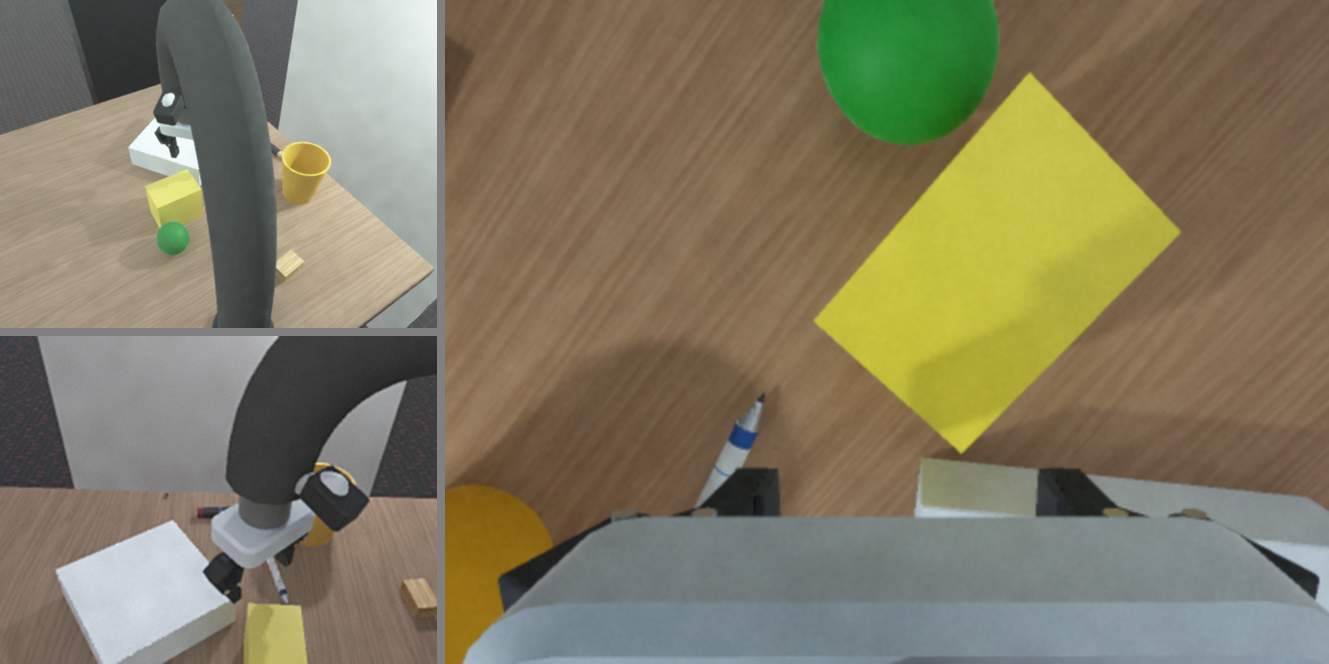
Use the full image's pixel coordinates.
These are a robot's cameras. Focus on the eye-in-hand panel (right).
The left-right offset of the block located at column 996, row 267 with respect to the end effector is 0.024 m to the right.
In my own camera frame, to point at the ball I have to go up.
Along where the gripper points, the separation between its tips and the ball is 0.049 m.
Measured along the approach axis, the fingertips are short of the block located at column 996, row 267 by 0.028 m.
